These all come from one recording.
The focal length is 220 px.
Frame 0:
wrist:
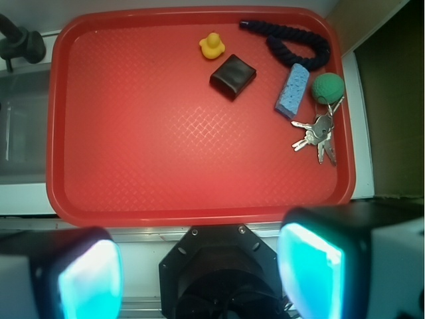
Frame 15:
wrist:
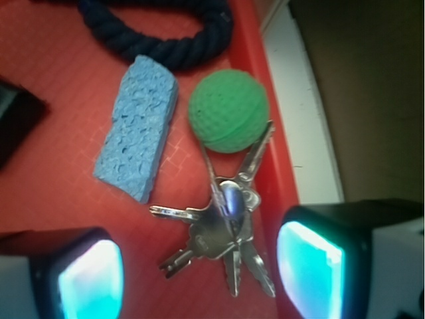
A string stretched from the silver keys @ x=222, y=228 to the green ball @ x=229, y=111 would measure six centimetres.
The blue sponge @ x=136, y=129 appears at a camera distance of ten centimetres.
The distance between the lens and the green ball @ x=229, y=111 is nine centimetres.
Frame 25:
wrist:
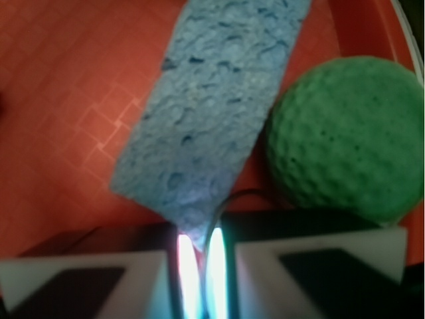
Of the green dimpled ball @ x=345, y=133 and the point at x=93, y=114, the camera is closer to the green dimpled ball @ x=345, y=133.
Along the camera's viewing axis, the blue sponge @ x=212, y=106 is six centimetres out.
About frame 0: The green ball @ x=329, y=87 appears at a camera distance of twenty-seven centimetres.
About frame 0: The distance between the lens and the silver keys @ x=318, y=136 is thirty centimetres.
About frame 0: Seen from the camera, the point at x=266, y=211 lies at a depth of twenty-eight centimetres.
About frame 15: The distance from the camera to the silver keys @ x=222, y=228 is twelve centimetres.
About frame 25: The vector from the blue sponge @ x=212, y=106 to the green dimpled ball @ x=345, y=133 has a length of three centimetres.
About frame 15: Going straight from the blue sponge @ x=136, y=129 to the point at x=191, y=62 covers five centimetres.
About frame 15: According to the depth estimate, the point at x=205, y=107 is ten centimetres from the camera.
